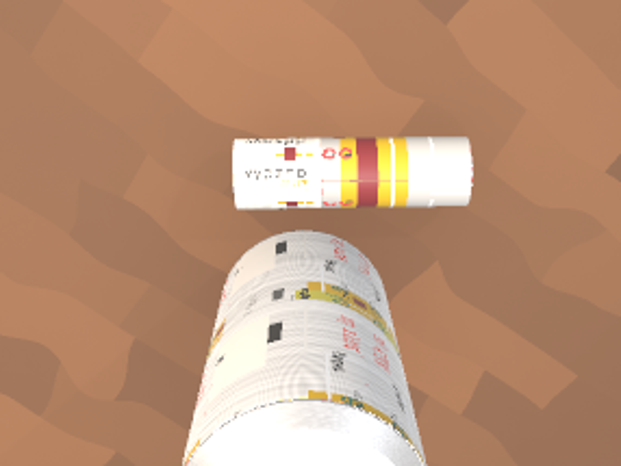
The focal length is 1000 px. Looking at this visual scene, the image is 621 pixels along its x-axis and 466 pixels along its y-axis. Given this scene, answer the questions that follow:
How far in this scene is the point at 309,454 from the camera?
0.19 metres

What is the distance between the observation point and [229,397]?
0.677 ft

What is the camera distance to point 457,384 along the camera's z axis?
33.3 centimetres

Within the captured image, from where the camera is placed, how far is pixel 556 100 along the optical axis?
308mm

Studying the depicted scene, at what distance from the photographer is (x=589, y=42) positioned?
0.995 ft

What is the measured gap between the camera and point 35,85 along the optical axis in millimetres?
306

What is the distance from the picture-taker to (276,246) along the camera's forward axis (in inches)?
11.87

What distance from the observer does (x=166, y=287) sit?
0.32 metres
